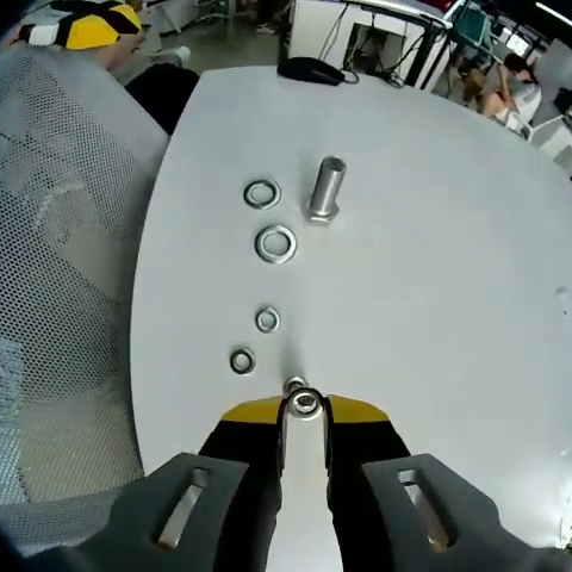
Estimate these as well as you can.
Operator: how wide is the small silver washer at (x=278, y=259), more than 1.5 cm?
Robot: Yes.
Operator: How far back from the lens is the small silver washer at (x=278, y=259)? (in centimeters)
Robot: 21.1 cm.
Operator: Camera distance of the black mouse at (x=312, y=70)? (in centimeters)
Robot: 29.1 cm.
